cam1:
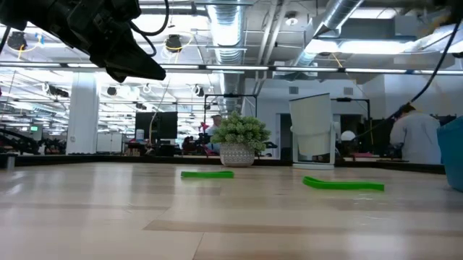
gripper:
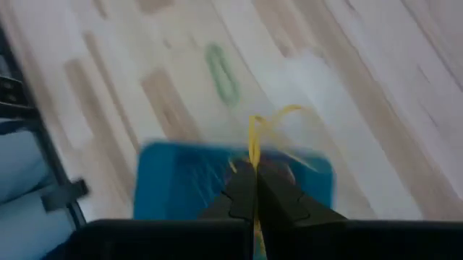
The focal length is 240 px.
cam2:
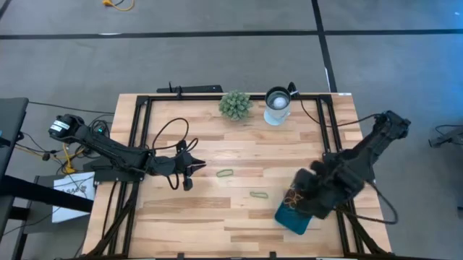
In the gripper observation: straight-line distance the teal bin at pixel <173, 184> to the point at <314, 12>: 274 mm.
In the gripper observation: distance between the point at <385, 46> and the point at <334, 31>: 62 mm.
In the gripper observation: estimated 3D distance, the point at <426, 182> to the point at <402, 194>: 30 mm.
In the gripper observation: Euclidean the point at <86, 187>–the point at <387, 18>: 429 mm.
